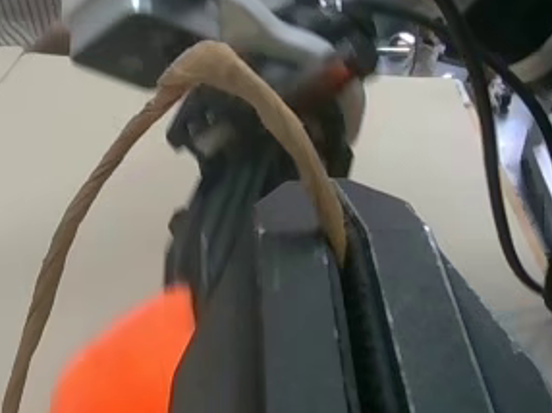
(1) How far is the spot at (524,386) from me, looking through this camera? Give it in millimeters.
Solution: approximately 64 millimeters
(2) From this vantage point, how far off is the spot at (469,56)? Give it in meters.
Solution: approximately 0.32 meters
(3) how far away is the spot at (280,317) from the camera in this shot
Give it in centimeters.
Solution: approximately 7 centimeters
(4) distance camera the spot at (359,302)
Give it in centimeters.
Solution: approximately 7 centimeters
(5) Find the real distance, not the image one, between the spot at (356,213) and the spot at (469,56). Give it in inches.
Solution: approximately 10 inches
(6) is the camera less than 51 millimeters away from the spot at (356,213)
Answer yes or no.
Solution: no
